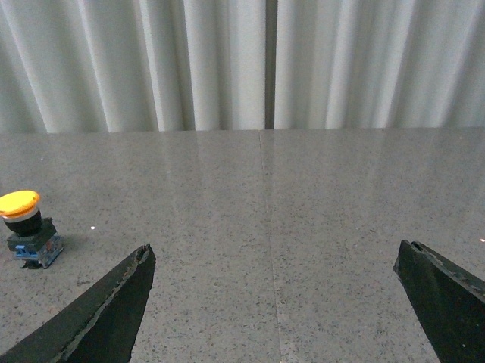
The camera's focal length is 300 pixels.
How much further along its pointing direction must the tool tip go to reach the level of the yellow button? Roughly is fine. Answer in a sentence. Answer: In the gripper's forward direction, the gap from the tips to the yellow button measures 165 millimeters.
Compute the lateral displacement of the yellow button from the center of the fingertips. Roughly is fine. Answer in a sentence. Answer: The off-center distance of the yellow button from the gripper centerline is 227 millimeters to the left.
